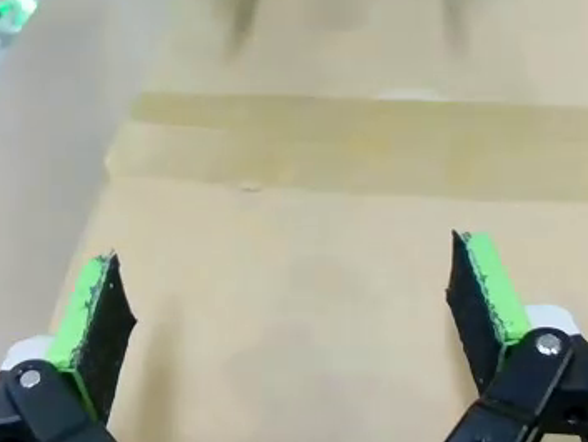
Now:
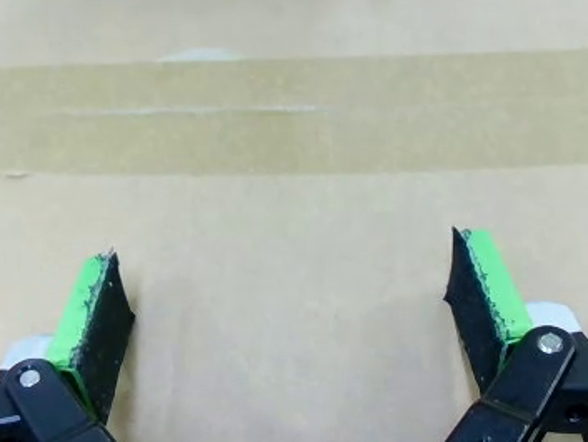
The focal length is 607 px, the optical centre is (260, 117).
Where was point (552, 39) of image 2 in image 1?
out of view
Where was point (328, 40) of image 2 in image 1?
[526, 83]
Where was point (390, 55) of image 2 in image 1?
[579, 99]
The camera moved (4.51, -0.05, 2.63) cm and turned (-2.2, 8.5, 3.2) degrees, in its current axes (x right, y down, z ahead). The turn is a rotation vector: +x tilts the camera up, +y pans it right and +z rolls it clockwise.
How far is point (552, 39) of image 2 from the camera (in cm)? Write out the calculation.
Match in image 1: out of view, so can't triangulate
Depth by eye ≈ 19.5 cm
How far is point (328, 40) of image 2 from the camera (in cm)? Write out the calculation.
Match in image 1: (526, 83)
Lens distortion: too large to triangulate
Depth by eye ≈ 20.7 cm
